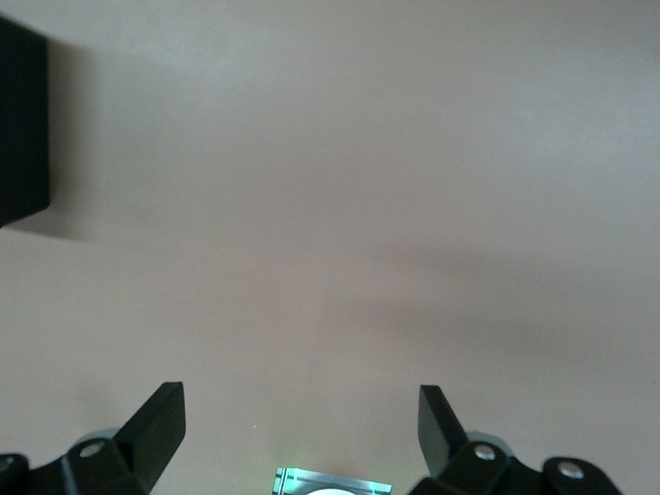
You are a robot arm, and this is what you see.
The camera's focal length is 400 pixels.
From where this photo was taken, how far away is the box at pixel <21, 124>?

Approximately 17.8 inches.

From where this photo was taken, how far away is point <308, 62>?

Approximately 19.0 inches.

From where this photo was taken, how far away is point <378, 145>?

Approximately 20.0 inches.

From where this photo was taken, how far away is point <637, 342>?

Approximately 22.8 inches.

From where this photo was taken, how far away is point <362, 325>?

Approximately 22.7 inches.

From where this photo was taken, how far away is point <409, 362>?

Approximately 23.3 inches.

